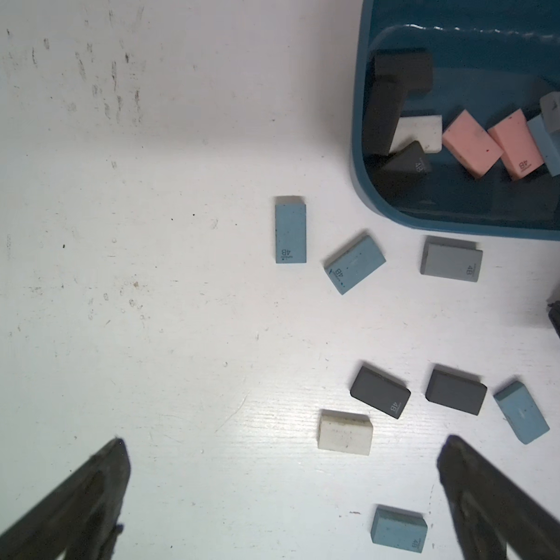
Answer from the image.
The image puts the pink eraser @ (x=469, y=143) at a depth of 242 millimeters.
Relative to the gripper, the black eraser @ (x=382, y=393) is on the right.
Judging by the wrist camera, the tool tip reaches alignment with the pink eraser @ (x=469, y=143) by moving up.
Relative to my fingers, the pink eraser @ (x=469, y=143) is on my right.
In the gripper's forward direction, the gap from the tips to the black eraser @ (x=382, y=393) measures 131 millimeters.
